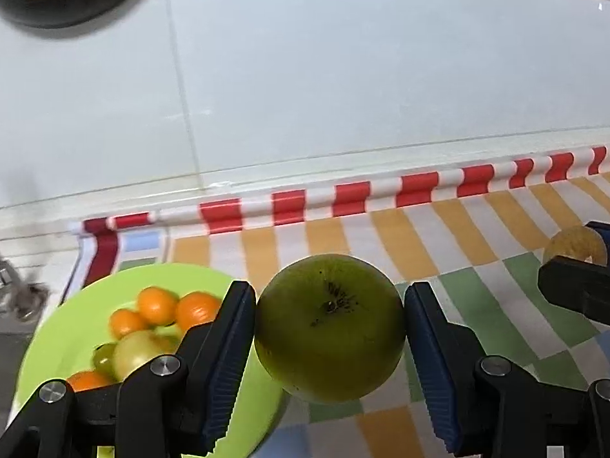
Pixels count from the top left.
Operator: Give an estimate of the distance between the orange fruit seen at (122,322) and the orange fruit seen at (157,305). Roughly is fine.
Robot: Approx. 33 mm
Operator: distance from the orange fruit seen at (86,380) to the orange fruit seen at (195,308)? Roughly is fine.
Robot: Approx. 98 mm
